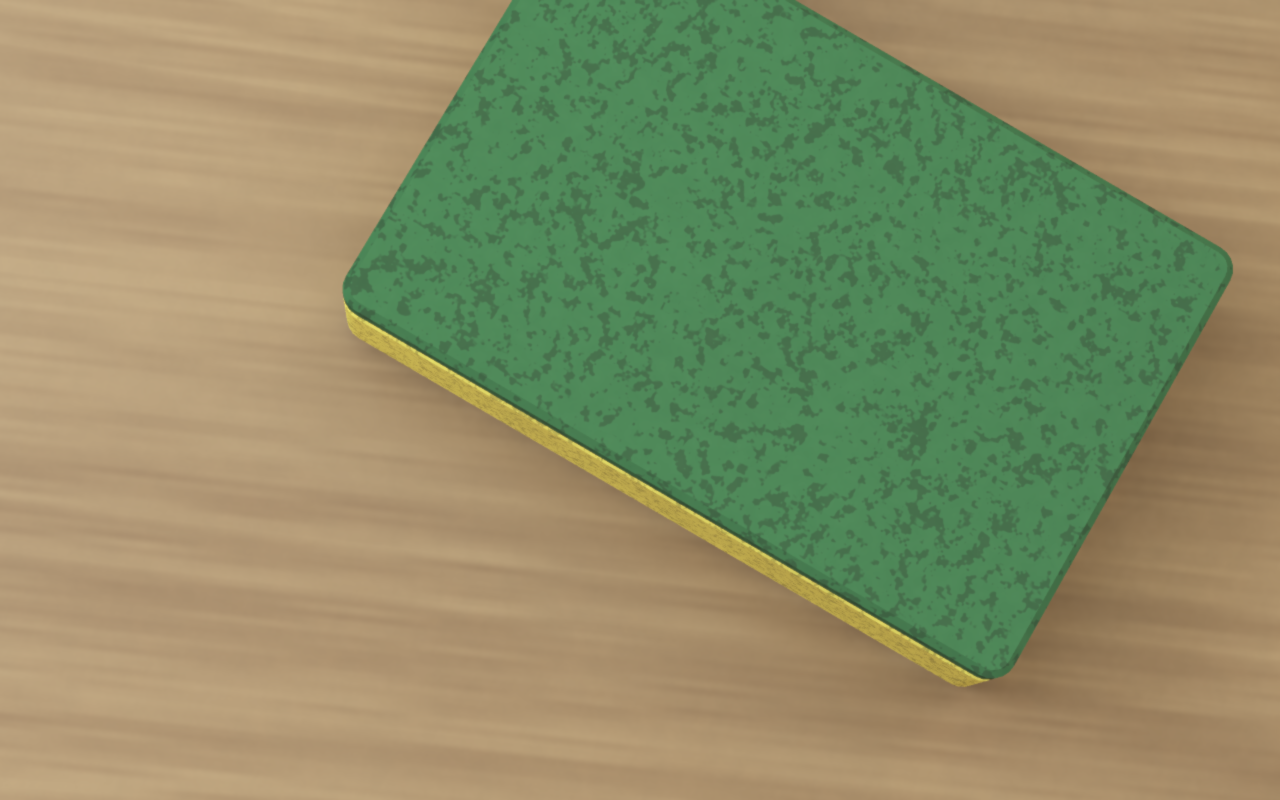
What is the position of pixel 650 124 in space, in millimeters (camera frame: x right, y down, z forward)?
(1, -36, 452)

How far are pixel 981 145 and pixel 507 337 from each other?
6.7cm

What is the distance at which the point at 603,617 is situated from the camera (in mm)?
472

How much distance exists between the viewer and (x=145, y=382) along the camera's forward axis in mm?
472

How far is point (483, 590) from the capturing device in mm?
472

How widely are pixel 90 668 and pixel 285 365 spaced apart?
49mm

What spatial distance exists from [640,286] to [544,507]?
0.040m

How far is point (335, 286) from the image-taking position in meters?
0.475

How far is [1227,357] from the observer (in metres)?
0.482

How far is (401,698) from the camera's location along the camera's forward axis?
469 millimetres

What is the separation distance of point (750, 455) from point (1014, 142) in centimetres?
5.4

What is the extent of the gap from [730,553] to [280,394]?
0.214 feet

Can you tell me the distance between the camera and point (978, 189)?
45.3cm

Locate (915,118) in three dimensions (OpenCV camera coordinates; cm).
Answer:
(3.6, -3.7, 45.4)

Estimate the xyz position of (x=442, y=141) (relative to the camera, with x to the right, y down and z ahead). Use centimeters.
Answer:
(-2.6, -3.4, 45.0)

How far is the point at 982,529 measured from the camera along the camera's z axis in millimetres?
448

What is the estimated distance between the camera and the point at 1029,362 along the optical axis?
0.451m
